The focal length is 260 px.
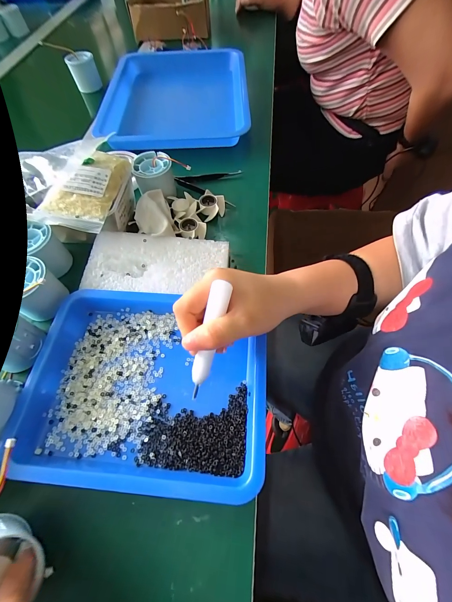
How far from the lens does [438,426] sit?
0.158m

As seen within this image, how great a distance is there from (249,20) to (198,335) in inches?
39.99

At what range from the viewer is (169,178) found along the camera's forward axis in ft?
1.302

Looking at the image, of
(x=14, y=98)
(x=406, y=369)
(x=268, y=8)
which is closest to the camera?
(x=406, y=369)

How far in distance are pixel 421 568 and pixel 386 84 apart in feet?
2.565

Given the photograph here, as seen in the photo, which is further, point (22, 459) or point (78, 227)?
point (78, 227)

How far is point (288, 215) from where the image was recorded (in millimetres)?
825

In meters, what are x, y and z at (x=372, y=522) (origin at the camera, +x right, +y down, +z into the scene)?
(0.108, 0.164, 0.192)

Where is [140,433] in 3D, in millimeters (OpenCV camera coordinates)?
(-78, 121, 238)

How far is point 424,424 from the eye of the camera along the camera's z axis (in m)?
0.165

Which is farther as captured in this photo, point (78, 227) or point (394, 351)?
point (78, 227)

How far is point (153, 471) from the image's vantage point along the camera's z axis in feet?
0.722

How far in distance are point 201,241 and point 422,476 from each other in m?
0.281

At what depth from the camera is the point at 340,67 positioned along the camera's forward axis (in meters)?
0.566

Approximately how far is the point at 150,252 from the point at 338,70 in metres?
0.622

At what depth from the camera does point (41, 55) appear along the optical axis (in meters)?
0.791

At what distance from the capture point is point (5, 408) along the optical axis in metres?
0.233

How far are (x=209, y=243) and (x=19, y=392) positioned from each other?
0.245 meters

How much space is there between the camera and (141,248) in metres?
0.312

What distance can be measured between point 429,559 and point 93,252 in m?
0.370

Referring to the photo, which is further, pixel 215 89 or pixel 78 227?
pixel 215 89

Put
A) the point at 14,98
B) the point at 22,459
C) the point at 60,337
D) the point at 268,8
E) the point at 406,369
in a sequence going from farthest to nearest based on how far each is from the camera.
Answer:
the point at 14,98
the point at 268,8
the point at 60,337
the point at 22,459
the point at 406,369

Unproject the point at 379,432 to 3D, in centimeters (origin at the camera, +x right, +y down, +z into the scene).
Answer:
(11.2, 9.6, 19.1)
